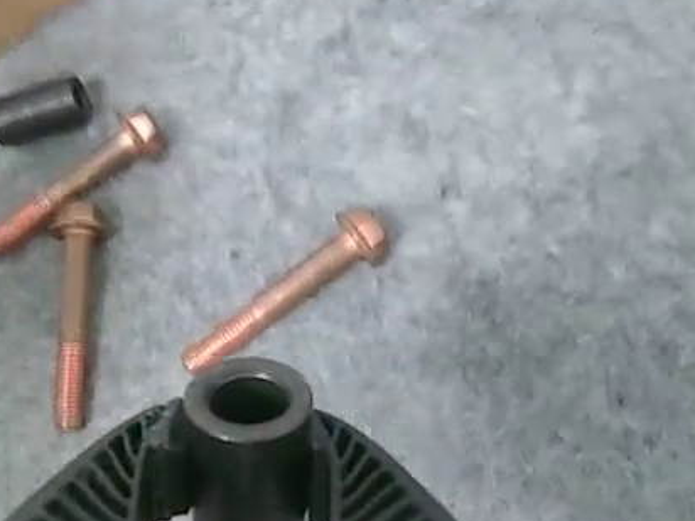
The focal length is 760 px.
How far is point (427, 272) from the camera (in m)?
0.239
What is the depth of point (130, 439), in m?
0.117
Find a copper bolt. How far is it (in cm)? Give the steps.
Pixel: (361, 241)
Edge pixels: (214, 328), (380, 225)
Size in pixels = sqrt((380 - 214)^2 + (328 - 225)^2) = 195 px
True size: about 6.2 cm
Depth = focal length * true size / size in pixels = 760 * 6.2 / 195 = 24.2 cm
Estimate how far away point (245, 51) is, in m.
0.279
